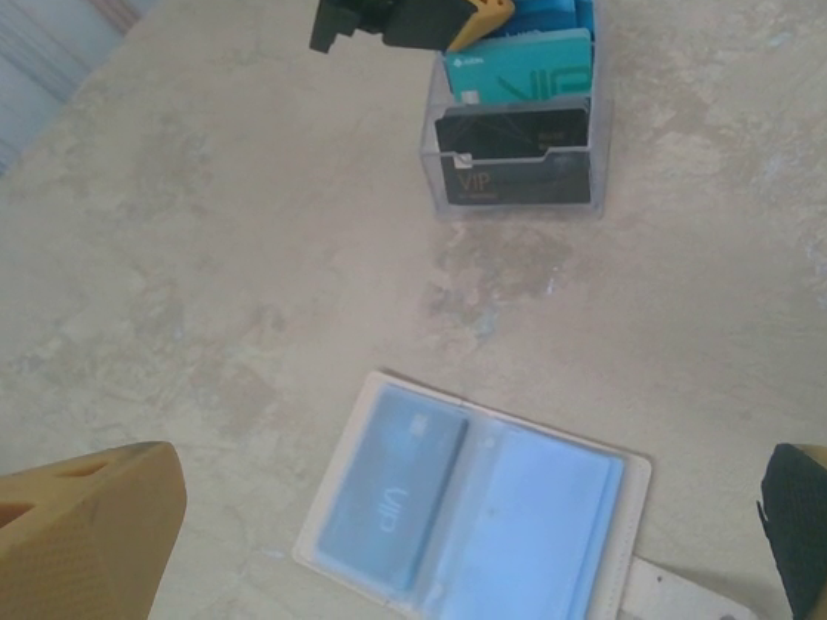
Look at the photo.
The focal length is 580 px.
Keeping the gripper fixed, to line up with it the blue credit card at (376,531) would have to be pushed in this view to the right.
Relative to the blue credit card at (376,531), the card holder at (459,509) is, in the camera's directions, 42 mm to the right, 15 mm up and 7 mm back.
